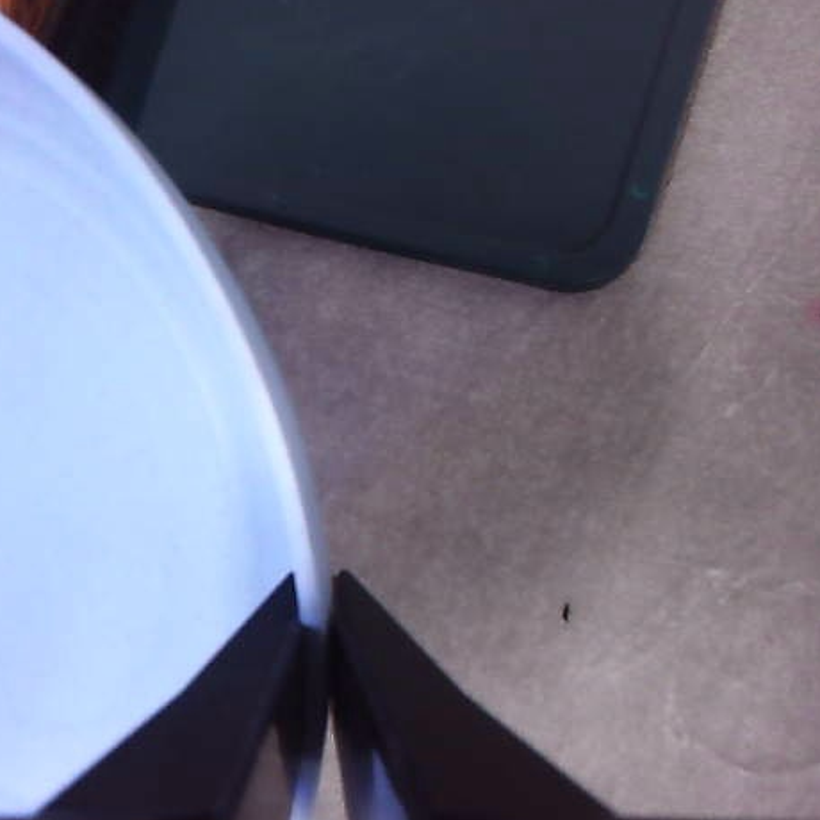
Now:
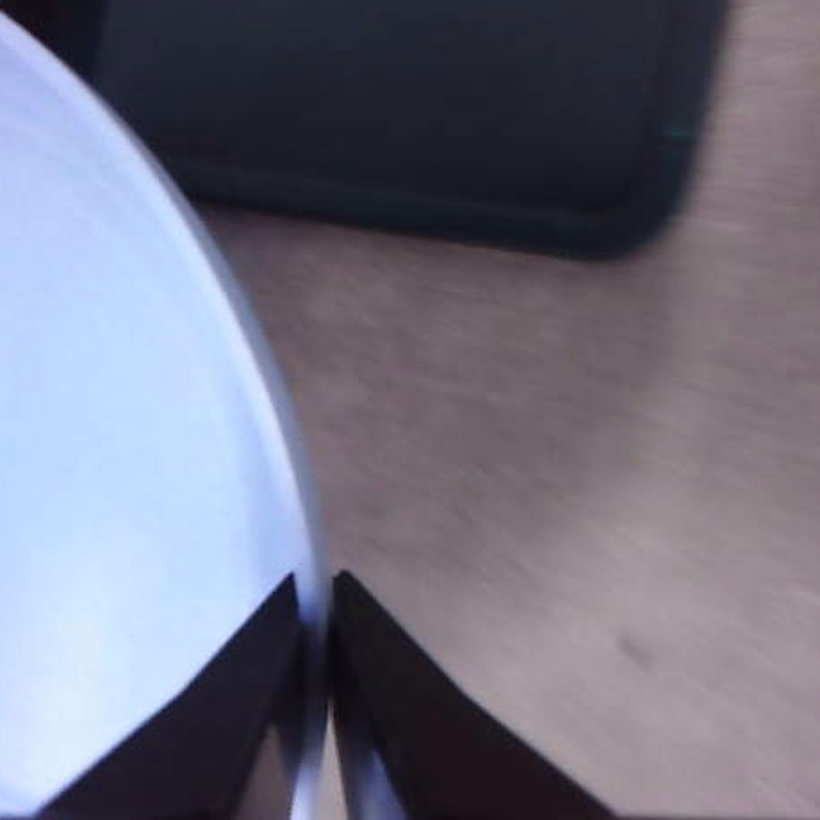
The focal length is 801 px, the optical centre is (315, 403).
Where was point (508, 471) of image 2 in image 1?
[479, 468]
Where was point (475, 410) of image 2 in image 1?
[451, 413]
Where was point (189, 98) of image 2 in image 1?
[211, 125]
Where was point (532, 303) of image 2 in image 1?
[507, 322]
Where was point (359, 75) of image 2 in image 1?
[366, 118]
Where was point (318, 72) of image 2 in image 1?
[329, 112]
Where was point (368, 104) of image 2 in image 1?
[372, 142]
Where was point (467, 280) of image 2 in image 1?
[451, 299]
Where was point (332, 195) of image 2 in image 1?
[335, 216]
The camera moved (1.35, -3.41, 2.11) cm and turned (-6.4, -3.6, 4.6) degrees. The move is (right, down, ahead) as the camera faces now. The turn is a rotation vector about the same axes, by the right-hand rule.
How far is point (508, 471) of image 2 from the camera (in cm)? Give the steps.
Same point in image 1: (479, 468)
Lens distortion: small
With the camera's turn undone = (479, 468) rotated by (6.4, 3.6, -4.6) degrees = (533, 363)
Shift in y = 363 - 471 = -108 px
Pixels from centre = 363 - 403 = -40 px
Depth = (focal length * move down - pixels from centre * move ahead) / shift = (801 * (-3.41) - (-40) * 2.11) / (-108) = (-2731.41 - (-84.4)) / (-108) = -2647.01 / (-108) = 24.5 cm
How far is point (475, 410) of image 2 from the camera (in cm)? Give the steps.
Same point in image 1: (451, 413)
Lens distortion: small
With the camera's turn undone = (451, 413) rotated by (6.4, 3.6, -4.6) degrees = (501, 310)
Shift in y = 310 - 410 = -100 px
Pixels from centre = 310 - 403 = -93 px
Depth = (focal length * move down - pixels from centre * move ahead) / shift = (801 * (-3.41) - (-93) * 2.11) / (-100) = (-2731.41 - (-196.23)) / (-100) = -2535.18 / (-100) = 25.4 cm
